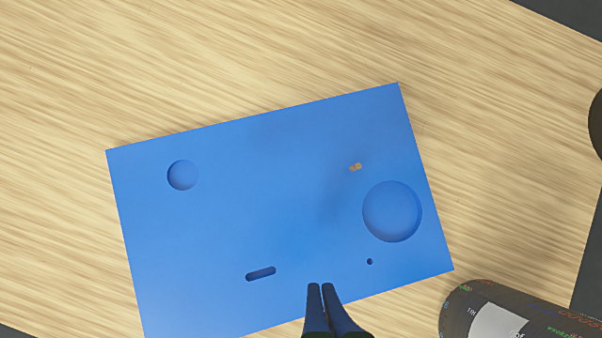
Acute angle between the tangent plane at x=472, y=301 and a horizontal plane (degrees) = 90 deg
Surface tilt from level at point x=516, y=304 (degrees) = 90 deg
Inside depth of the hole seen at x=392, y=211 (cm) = 0.7cm
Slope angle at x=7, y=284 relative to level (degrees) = 0 deg
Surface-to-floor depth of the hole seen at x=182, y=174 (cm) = 0.5cm
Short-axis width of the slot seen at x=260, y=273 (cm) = 0.6cm
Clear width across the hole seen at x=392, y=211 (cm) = 4.4cm
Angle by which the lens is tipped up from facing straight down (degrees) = 8 deg
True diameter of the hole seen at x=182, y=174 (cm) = 2.1cm
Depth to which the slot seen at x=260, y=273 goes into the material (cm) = 0.7cm
